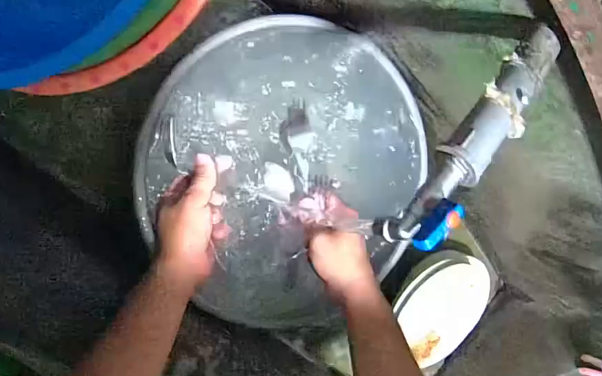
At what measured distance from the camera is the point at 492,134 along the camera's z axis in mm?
254

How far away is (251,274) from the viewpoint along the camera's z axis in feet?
1.62

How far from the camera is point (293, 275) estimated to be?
532 mm

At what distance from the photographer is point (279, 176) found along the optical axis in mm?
496

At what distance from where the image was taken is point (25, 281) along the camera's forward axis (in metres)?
0.36

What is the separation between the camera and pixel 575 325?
74.0cm

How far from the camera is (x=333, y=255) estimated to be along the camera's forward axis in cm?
45.2

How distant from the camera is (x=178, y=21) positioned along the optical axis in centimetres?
31.4

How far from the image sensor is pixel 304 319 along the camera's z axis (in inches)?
21.31
